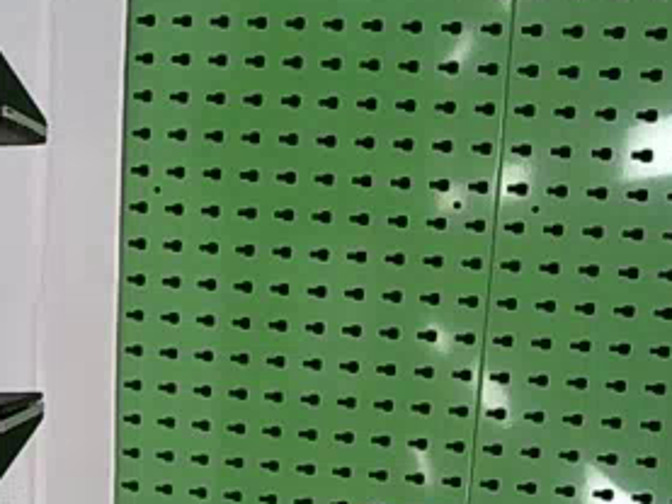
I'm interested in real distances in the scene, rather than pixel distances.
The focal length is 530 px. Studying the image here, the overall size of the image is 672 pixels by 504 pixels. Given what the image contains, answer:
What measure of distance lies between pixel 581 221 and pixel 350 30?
15.11 inches

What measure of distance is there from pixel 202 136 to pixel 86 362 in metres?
0.328

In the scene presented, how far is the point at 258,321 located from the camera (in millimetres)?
701

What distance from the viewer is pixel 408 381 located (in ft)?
2.336

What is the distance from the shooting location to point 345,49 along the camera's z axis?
0.689 m

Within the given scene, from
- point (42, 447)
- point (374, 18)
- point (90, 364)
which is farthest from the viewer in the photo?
point (374, 18)

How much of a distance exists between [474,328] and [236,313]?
31.5 centimetres

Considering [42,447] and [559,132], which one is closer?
[42,447]

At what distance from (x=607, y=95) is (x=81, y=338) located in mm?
717

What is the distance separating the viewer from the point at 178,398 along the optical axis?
2.300 feet

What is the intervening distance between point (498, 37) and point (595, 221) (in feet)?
0.868

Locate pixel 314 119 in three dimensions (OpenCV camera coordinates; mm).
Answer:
(-31, -172, 692)

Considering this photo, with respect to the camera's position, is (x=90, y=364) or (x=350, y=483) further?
(x=350, y=483)

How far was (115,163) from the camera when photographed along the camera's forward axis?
672 millimetres

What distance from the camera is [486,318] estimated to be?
71.2 cm

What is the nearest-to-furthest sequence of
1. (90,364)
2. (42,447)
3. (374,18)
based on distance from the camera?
(42,447), (90,364), (374,18)

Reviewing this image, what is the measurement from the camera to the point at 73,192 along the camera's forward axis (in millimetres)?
592

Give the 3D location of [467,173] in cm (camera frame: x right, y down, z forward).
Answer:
(16.5, -10.1, 70.2)

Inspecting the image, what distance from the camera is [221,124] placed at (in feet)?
2.257

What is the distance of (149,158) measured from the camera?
686 millimetres

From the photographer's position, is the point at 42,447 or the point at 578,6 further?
the point at 578,6

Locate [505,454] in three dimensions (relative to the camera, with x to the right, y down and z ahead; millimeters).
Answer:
(224, 271, 720)

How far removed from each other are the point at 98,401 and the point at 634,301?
706mm
